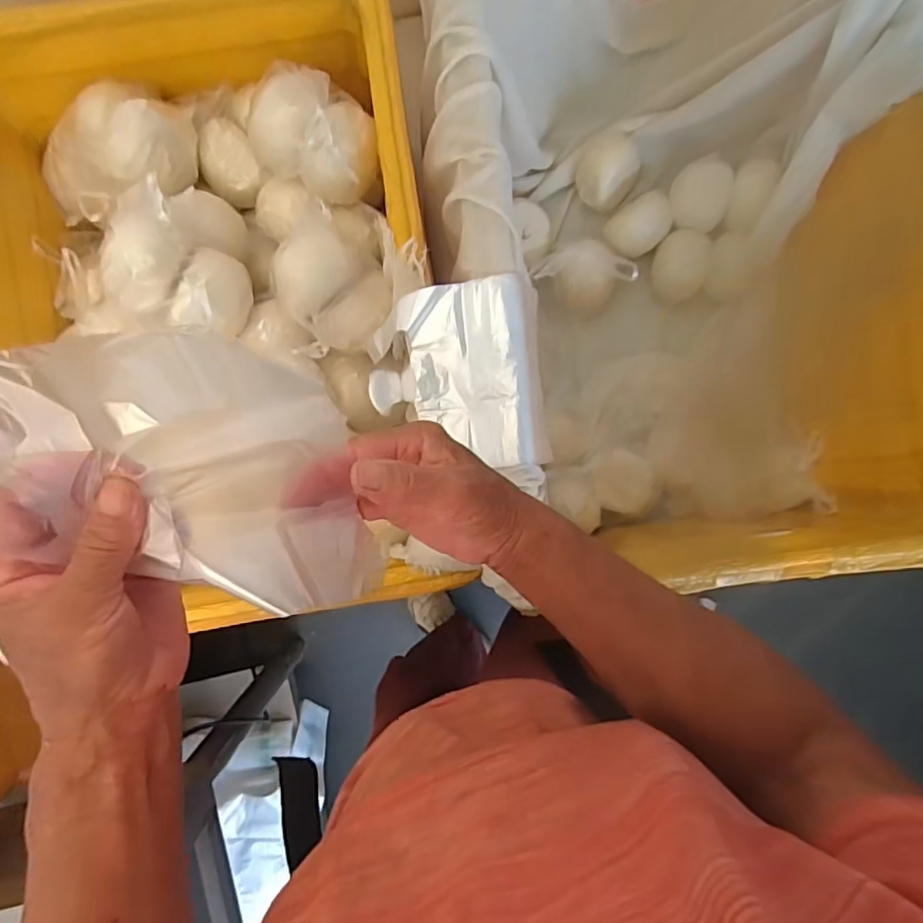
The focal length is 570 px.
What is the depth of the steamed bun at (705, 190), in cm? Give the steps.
Opposite edges: (704, 157), (704, 233)
Physical size ≈ 10.0 cm
Size in the image = 233 - 157 = 76 px
Distance from the camera = focal length · physical size / size in the image = 570 · 10.0 / 76 = 75.0 cm
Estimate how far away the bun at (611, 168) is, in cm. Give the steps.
Opposite edges: (607, 134), (607, 212)
Physical size ≈ 10.5 cm
Size in the image = 212 - 134 = 78 px
Distance from the camera = focal length · physical size / size in the image = 570 · 10.5 / 78 = 76.7 cm
